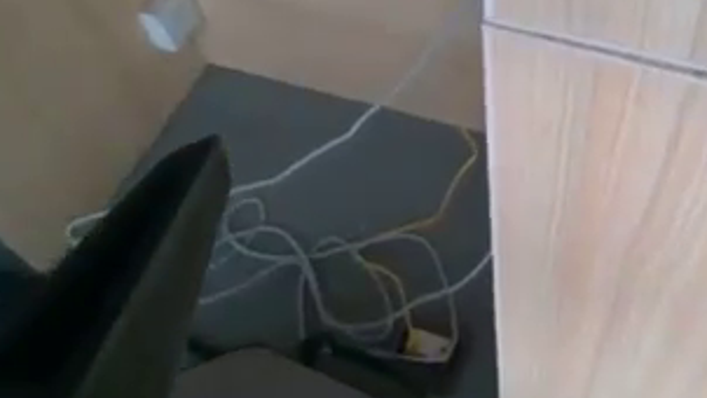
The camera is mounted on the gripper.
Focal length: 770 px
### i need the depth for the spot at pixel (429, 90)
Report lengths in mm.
1255 millimetres

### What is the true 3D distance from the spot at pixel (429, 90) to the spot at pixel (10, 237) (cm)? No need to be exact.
66 centimetres

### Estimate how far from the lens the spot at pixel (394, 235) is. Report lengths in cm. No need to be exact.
122 centimetres

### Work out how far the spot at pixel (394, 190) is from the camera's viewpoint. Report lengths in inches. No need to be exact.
49 inches

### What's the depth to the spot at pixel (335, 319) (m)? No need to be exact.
1.19 metres

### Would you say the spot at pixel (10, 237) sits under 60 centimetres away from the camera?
nope

